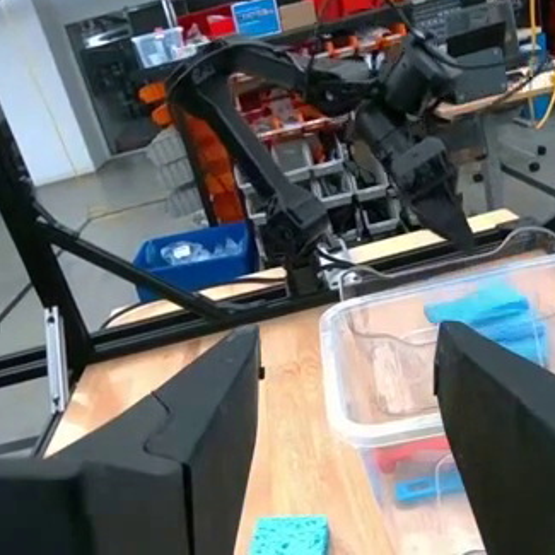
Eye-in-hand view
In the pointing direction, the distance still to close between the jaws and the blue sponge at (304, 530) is 0.243 m.
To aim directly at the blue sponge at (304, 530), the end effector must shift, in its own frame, down.
